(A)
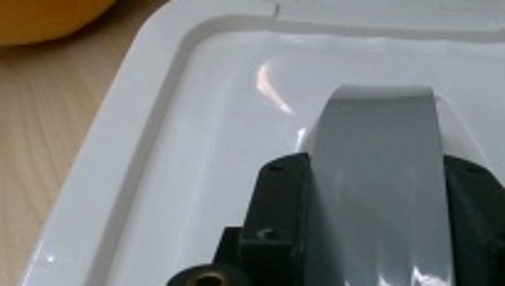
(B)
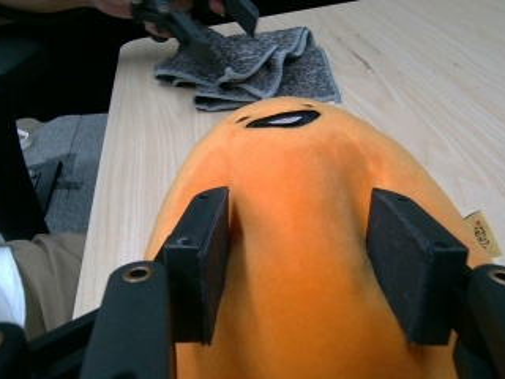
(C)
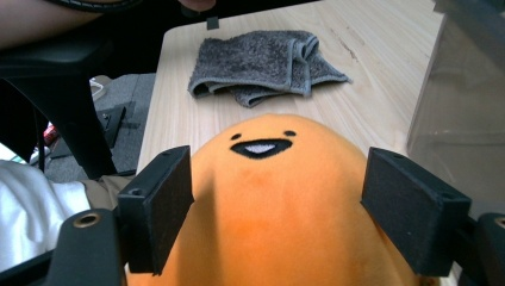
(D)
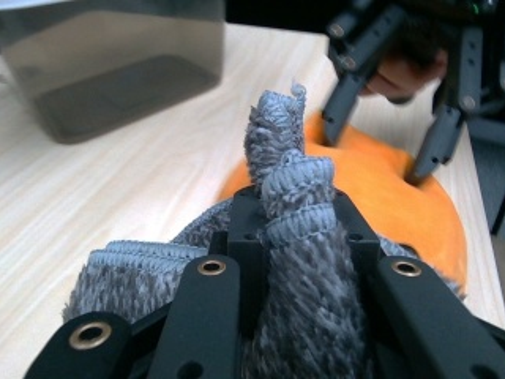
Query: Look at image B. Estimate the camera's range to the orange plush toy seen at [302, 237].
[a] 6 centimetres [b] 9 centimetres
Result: b
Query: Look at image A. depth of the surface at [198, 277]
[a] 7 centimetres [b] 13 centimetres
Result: a
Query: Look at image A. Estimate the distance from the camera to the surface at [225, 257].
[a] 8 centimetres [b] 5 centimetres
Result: a
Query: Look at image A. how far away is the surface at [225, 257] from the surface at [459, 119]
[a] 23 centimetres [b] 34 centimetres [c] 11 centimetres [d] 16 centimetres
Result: c
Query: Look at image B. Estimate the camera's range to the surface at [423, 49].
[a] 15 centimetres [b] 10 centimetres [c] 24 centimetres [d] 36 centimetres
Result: d
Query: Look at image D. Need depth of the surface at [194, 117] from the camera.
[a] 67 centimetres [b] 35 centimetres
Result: b
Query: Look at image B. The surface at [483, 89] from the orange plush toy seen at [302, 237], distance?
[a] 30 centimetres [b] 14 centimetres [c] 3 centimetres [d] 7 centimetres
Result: a
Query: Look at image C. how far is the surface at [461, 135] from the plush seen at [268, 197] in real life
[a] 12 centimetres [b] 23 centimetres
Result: a
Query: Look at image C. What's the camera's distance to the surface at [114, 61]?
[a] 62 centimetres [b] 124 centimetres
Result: b
